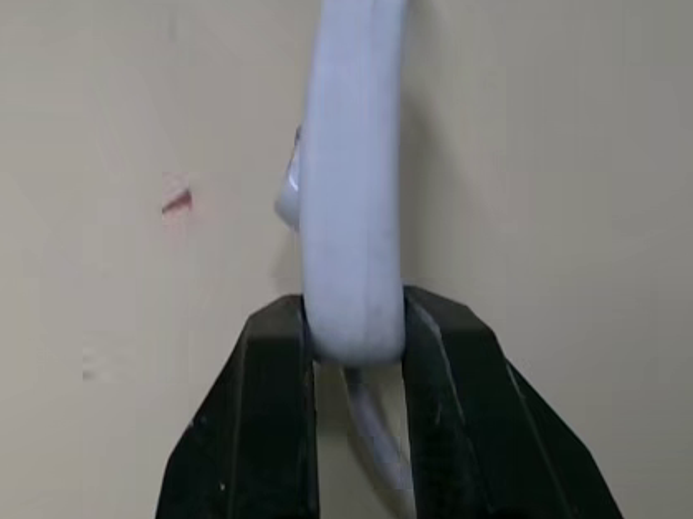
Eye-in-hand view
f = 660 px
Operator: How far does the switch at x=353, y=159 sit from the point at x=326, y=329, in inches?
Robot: roughly 0.9 in
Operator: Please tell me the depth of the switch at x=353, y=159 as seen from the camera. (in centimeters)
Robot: roughly 9.1 cm
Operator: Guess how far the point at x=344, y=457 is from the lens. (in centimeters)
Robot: roughly 10.4 cm
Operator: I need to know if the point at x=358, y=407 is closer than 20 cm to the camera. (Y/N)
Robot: Y
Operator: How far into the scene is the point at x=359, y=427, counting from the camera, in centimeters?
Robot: roughly 10.4 cm
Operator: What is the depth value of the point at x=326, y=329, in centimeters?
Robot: roughly 8.7 cm
